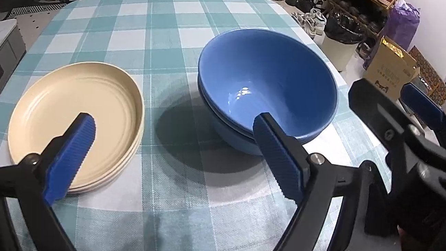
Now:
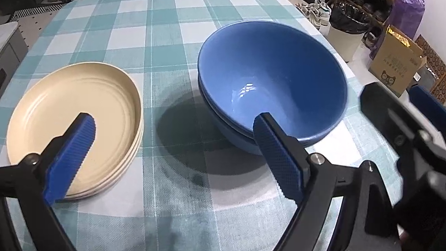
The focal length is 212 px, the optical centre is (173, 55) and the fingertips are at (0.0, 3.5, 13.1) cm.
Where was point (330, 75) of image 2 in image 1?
[323, 82]
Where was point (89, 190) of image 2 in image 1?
[88, 185]
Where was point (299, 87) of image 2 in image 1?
[292, 92]
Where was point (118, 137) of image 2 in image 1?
[118, 136]
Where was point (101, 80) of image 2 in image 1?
[103, 80]
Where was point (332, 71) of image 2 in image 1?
[325, 78]
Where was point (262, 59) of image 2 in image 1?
[259, 64]
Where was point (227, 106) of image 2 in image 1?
[225, 108]
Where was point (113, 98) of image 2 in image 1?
[114, 98]
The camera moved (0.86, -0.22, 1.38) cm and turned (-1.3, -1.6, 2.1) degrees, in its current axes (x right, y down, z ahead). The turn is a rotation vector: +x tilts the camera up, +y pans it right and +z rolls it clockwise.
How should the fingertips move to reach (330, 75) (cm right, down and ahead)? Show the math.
Same point in image 1: (323, 82)
Lens distortion: too large to triangulate
Depth ≈ 19.8 cm
Right of the camera ≈ 18.4 cm
Down from the camera ≈ 2.2 cm
Offset = (right, down, depth) - fingertips = (18.4, 2.2, 19.8) - (0.0, 3.5, 13.1) = (18.4, -1.3, 6.7) cm
Between the fingers? no
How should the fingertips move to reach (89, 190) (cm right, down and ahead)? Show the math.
Same point in image 1: (88, 185)
Lens distortion: too large to triangulate
Depth ≈ 17.1 cm
Right of the camera ≈ -8.6 cm
Down from the camera ≈ 13.6 cm
Offset = (right, down, depth) - fingertips = (-8.6, 13.6, 17.1) - (0.0, 3.5, 13.1) = (-8.6, 10.1, 4.0) cm
Between the fingers? no
